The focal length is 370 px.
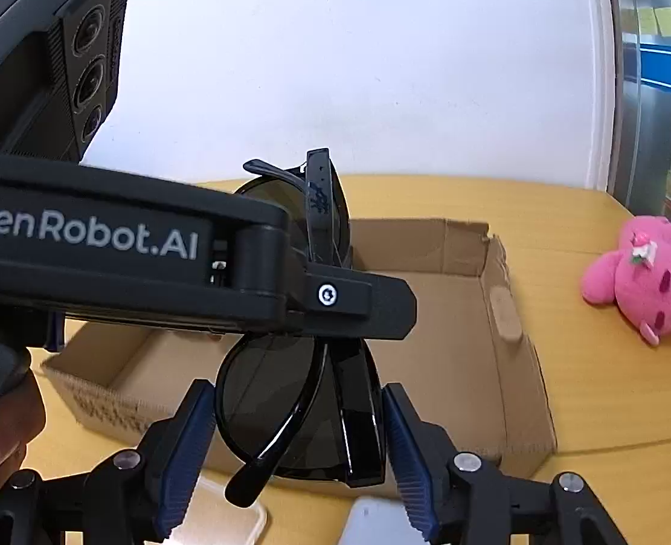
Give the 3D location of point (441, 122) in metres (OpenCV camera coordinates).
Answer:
(0.269, -0.371, 0.850)

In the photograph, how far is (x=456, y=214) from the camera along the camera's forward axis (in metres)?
0.701

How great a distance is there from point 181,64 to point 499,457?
3.523ft

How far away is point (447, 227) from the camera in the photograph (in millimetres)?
474

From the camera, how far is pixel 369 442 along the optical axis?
0.101m

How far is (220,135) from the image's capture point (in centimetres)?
94.6

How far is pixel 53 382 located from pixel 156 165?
915mm

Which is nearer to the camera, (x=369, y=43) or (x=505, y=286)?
(x=505, y=286)

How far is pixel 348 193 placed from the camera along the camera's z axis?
2.743 ft

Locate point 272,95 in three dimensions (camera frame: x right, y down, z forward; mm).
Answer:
(-152, -459, 871)

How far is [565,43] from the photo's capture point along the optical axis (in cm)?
66.6

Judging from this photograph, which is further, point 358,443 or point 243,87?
point 243,87

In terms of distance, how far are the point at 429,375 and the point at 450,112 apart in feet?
2.341

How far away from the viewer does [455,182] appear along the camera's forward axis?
0.874 m

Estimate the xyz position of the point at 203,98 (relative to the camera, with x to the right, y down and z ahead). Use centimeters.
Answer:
(-34.7, -48.2, 89.0)

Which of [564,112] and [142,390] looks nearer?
[142,390]

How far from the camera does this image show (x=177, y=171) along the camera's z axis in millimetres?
1020

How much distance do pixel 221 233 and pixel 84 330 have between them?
353 mm

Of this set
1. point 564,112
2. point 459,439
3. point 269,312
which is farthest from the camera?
point 564,112

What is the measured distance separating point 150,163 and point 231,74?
0.392m

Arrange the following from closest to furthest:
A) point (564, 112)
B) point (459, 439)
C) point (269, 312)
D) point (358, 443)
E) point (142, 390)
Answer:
point (269, 312) → point (358, 443) → point (459, 439) → point (142, 390) → point (564, 112)

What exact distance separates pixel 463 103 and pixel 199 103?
0.693 m

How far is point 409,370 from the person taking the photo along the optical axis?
0.363 m
